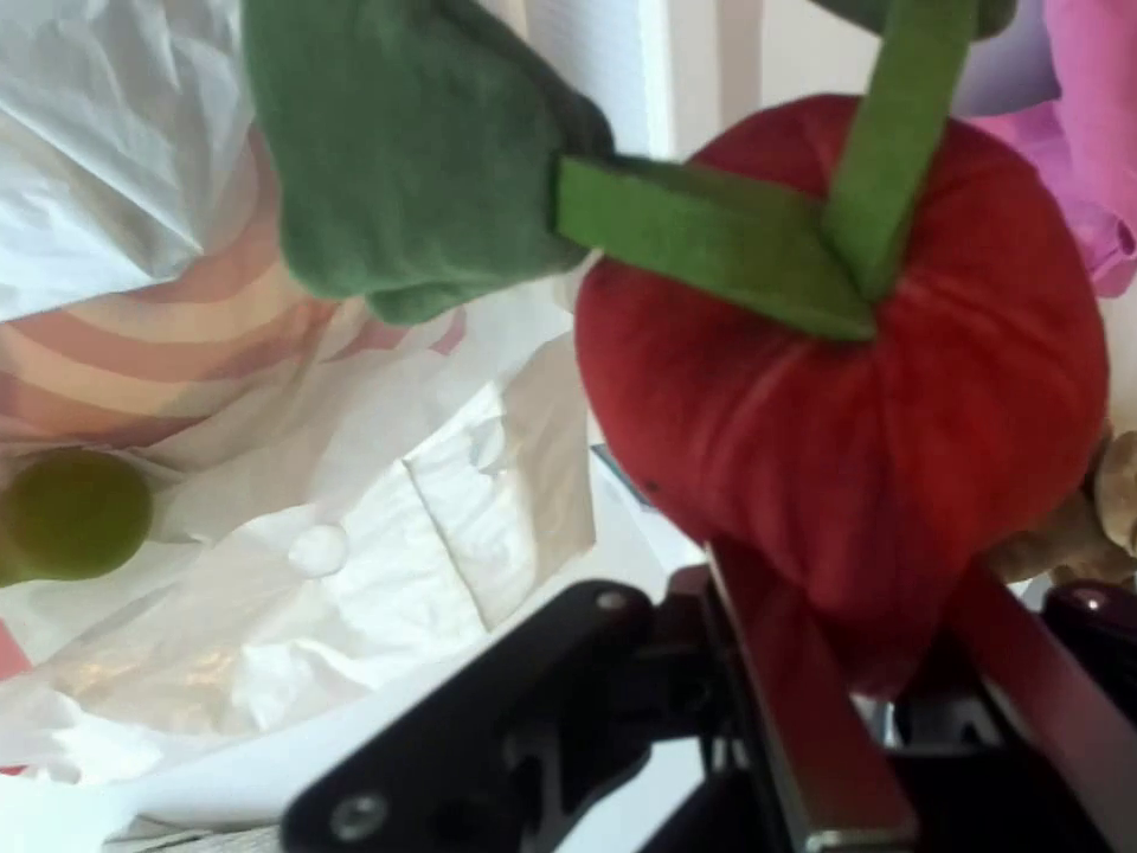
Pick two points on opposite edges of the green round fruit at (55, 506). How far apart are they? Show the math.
Real span ≈ 6.9 cm
Edge pixels: (50, 451), (62, 580)
Span in the image = √((62 - 50)² + (580 - 451)²) = 130 px
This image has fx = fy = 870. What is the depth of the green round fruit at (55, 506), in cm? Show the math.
Depth = focal length · real span / span in the image = 870 · 6.9 / 130 = 46.2 cm
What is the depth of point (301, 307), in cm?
46.8
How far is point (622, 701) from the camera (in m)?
0.115
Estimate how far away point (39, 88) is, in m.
0.345
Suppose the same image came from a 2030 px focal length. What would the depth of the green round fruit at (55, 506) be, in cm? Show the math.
Depth = focal length · real span / span in the image = 2030 · 6.9 / 130 = 107.7 cm
